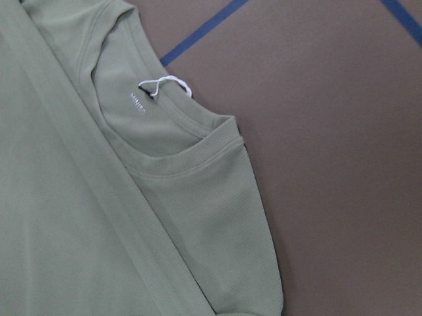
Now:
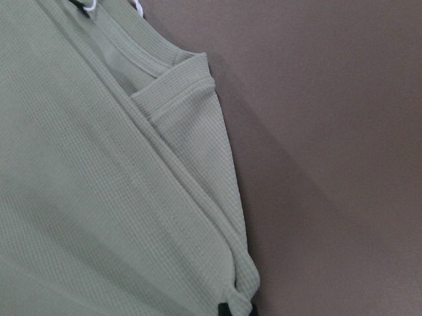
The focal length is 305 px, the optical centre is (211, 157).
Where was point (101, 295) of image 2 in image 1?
out of view
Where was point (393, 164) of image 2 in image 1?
out of view
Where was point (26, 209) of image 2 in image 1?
[136, 272]
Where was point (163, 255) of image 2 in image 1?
out of view
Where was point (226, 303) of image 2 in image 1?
out of view
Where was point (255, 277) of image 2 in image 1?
out of view
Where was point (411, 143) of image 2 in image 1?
out of view
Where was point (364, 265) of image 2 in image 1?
out of view
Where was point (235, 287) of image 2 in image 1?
out of view
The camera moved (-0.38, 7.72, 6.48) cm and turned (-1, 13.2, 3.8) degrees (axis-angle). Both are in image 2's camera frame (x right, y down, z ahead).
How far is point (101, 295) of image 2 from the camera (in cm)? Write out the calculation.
In image 1: out of view, so can't triangulate
Estimated depth: about 18.5 cm
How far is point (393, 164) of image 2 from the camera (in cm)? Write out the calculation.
In image 1: out of view, so can't triangulate
Estimated depth: about 19.5 cm
